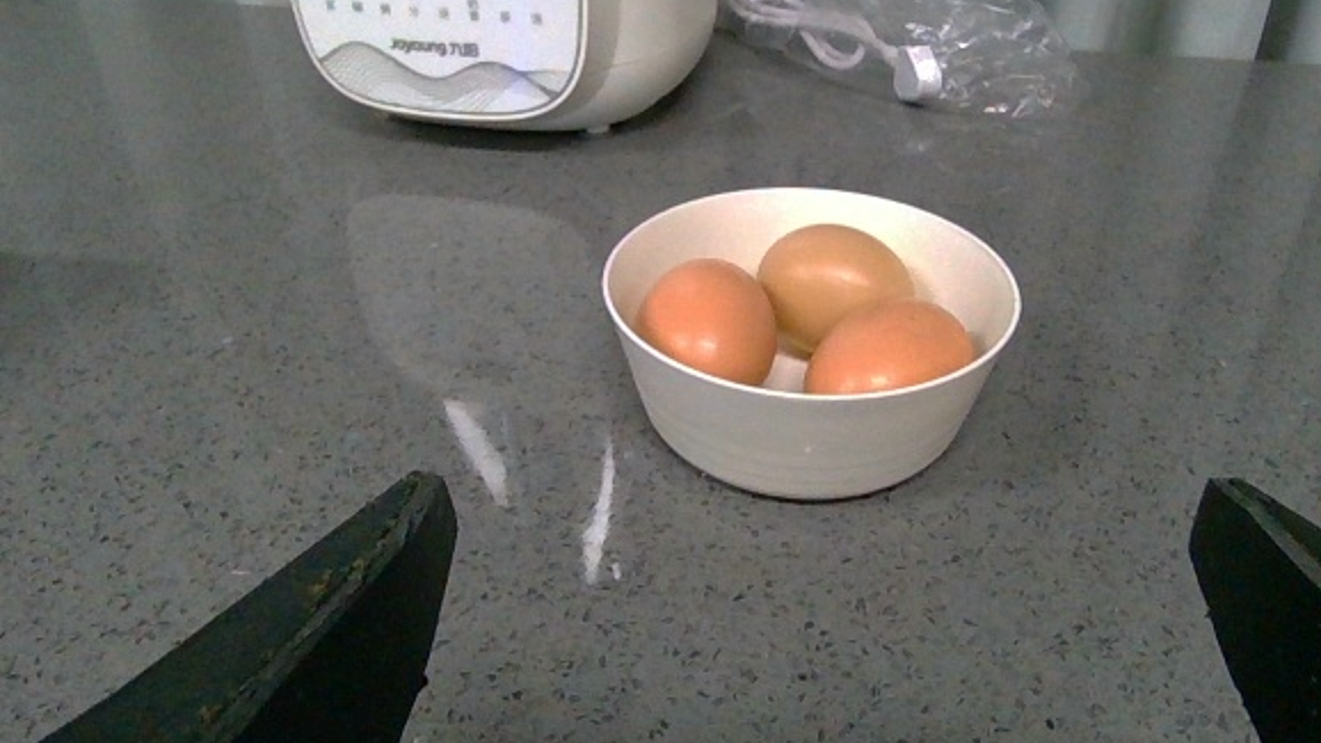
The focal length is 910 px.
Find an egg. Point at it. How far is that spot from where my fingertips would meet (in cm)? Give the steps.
Where the fingertips would meet: pixel (805, 501), depth: about 10.0 cm
Egg: pixel (702, 314), depth: about 25.8 cm
Ahead = object depth - fingertip depth = 25.8 - 10.0 = 15.8 cm
Right of the fingertips: about -1.7 cm
Down from the fingertips: about -1.8 cm
Total distance = sqrt(ahead^2 + right^2 + down^2) = sqrt(15.8^2 + (-1.7)^2 + (-1.8)^2) = 16.0 cm
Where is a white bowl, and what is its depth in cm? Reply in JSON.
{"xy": [773, 440], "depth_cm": 22.8}
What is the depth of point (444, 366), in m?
0.301
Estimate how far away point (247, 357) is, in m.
0.304
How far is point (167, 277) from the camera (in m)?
0.350
